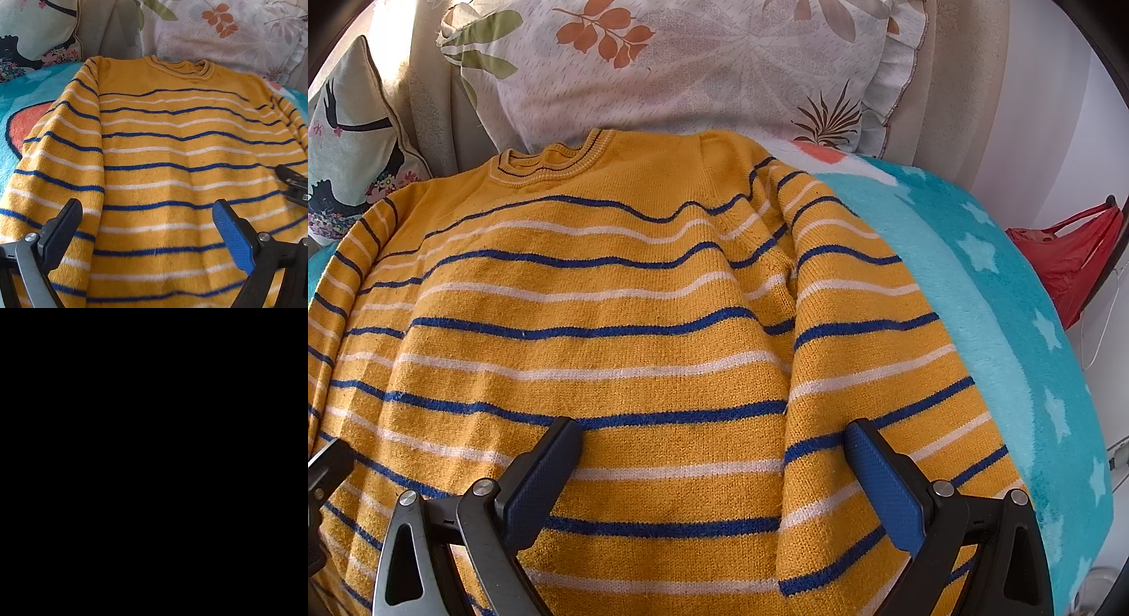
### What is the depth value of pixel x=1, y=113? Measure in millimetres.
200 mm

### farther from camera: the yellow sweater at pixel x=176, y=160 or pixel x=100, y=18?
pixel x=100, y=18

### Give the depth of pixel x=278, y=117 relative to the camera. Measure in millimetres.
242 mm

